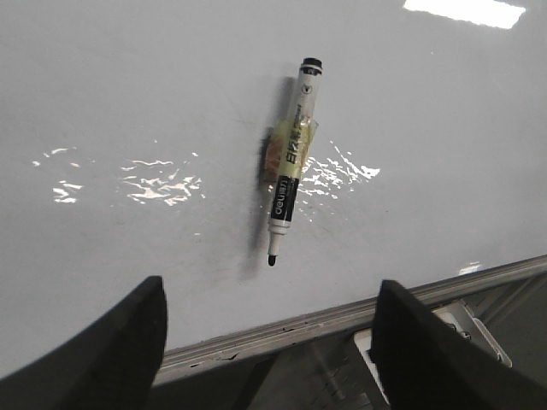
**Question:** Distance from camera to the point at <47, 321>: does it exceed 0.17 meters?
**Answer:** yes

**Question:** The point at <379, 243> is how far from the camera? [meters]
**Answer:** Close to 0.347 meters.

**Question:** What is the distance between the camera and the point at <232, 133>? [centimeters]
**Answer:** The depth is 27.5 centimeters.

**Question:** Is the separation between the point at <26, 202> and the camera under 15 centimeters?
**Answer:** no

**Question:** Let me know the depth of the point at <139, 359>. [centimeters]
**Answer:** Roughly 8.8 centimeters.

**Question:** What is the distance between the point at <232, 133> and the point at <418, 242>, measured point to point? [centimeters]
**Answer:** Roughly 19.6 centimeters.

